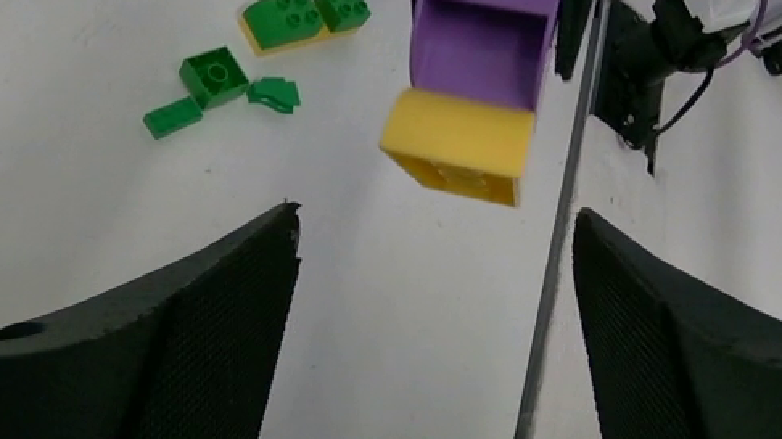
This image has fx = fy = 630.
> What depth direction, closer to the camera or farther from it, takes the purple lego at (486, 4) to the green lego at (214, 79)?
farther
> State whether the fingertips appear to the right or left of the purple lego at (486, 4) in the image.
left
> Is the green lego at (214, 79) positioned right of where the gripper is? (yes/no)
no
